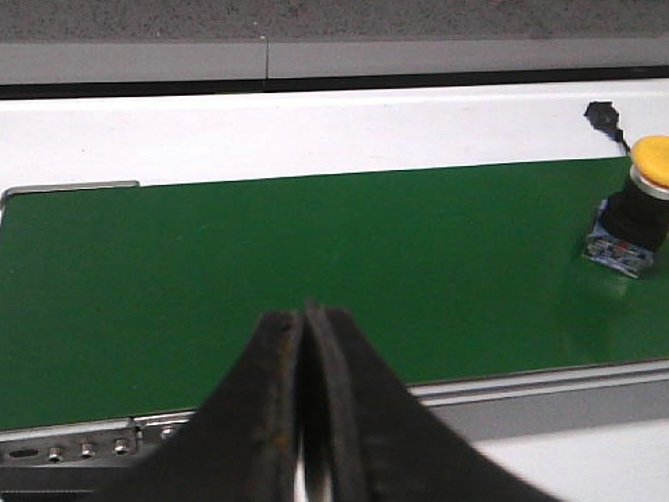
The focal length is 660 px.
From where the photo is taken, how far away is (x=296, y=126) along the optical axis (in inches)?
21.67

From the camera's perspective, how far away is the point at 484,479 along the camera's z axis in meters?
0.070

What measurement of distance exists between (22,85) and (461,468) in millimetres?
566

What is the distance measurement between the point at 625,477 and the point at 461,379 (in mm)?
123

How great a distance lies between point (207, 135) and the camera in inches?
20.92

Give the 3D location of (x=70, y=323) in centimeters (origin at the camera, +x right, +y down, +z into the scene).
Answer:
(-13.1, 3.6, 32.8)

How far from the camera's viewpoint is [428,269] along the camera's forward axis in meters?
0.374

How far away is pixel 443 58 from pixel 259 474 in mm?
565

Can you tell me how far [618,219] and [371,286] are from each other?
0.141 meters

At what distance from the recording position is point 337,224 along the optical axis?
1.276 feet

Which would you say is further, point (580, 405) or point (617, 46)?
point (617, 46)

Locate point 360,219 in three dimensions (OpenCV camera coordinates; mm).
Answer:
(16, -19, 393)

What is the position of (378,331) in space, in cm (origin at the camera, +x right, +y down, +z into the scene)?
(2.2, 4.1, 34.4)

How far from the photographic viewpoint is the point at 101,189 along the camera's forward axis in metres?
0.387

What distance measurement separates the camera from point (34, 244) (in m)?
0.357

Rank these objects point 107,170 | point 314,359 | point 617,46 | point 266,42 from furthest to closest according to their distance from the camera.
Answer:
point 617,46 → point 266,42 → point 107,170 → point 314,359

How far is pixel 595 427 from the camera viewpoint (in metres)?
0.401

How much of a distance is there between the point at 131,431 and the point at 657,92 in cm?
56.3

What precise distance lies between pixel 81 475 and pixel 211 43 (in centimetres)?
36.2

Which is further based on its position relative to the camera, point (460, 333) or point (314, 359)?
point (460, 333)

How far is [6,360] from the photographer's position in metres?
0.311

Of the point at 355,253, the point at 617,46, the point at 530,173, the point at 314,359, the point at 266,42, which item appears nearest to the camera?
the point at 314,359

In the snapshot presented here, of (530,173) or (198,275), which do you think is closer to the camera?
(198,275)
